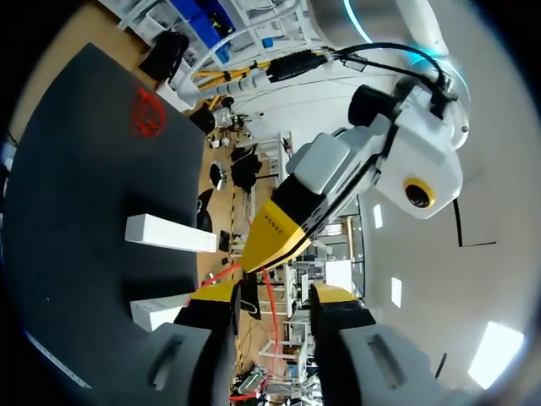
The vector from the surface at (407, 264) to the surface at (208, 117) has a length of 3.66 metres.
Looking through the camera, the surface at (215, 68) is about 1.26 metres away.
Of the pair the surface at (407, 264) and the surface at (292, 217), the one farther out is the surface at (407, 264).
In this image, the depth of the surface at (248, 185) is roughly 2.08 metres.
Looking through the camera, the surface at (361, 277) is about 5.27 metres away.
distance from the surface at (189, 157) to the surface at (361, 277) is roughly 6.27 metres
